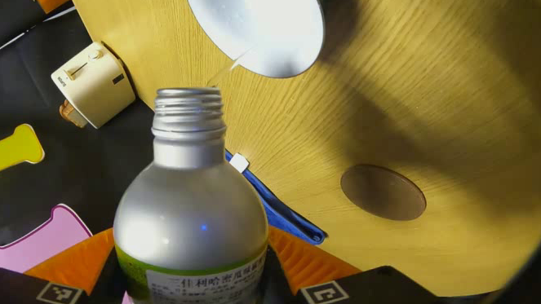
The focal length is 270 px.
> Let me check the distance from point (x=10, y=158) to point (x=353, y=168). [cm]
68.2
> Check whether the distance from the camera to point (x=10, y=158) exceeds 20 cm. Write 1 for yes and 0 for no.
1
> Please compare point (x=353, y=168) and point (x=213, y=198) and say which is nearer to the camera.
point (x=213, y=198)
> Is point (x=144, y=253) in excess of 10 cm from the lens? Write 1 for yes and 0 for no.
0
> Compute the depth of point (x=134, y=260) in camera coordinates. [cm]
7.8
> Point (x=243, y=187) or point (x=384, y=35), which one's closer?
point (x=243, y=187)
